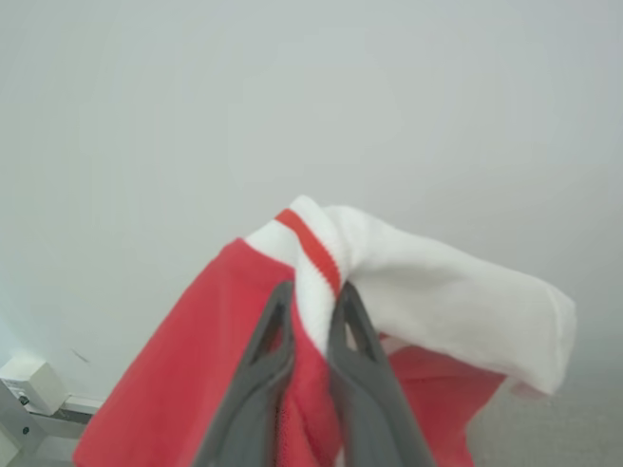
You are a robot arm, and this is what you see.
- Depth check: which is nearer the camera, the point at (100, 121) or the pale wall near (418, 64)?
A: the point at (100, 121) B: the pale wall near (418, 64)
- B
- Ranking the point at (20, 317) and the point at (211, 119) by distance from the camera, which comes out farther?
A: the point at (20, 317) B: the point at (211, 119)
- A
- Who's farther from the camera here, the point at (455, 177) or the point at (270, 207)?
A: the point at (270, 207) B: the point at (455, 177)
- A
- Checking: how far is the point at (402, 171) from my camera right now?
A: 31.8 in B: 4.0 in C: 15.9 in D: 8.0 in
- C
